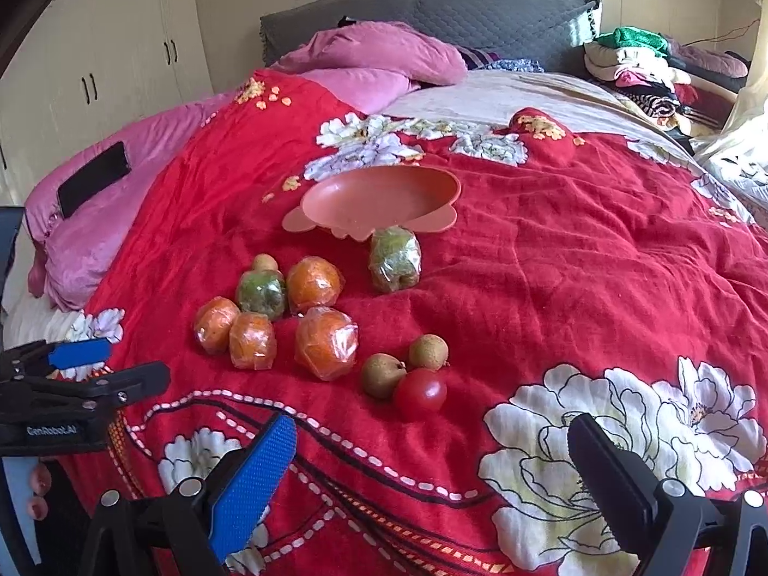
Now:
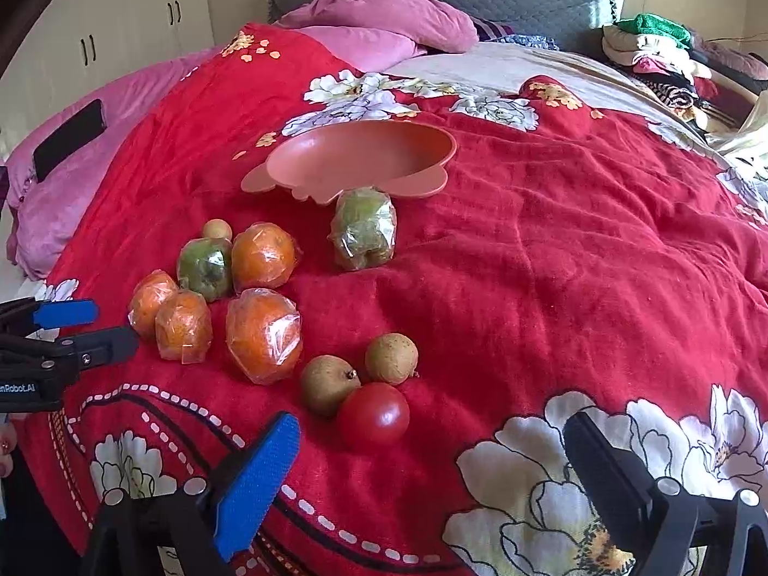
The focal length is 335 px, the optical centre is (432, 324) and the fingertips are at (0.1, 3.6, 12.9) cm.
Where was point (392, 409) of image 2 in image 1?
[434, 386]
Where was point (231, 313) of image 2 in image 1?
[302, 325]
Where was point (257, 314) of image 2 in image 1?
[326, 325]
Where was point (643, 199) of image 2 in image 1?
[619, 215]
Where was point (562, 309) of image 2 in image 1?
[551, 308]
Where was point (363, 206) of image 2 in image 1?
[394, 242]
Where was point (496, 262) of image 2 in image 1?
[500, 279]
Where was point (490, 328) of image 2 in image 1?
[499, 326]
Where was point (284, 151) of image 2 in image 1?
[315, 195]
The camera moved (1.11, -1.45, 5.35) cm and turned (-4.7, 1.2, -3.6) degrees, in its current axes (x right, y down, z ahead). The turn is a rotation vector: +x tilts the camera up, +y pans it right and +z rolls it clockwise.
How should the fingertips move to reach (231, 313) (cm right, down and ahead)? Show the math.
Match in image 1: (302, 325)
Lens distortion: too large to triangulate
Depth ≈ 13.5 cm
Right of the camera ≈ -9.3 cm
Down from the camera ≈ -0.5 cm
Offset = (right, down, depth) − fingertips = (-9.3, -0.5, 13.5) − (0.1, 3.6, 12.9) = (-9.4, -4.1, 0.6) cm
Is that point where the fingertips would close? no
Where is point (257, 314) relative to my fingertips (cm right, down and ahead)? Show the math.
Match in image 1: (326, 325)
Lens distortion: too large to triangulate
Depth ≈ 13.5 cm
Right of the camera ≈ -7.8 cm
Down from the camera ≈ -0.4 cm
Offset = (right, down, depth) − fingertips = (-7.8, -0.4, 13.5) − (0.1, 3.6, 12.9) = (-7.9, -4.0, 0.6) cm
Is that point where the fingertips would close? no
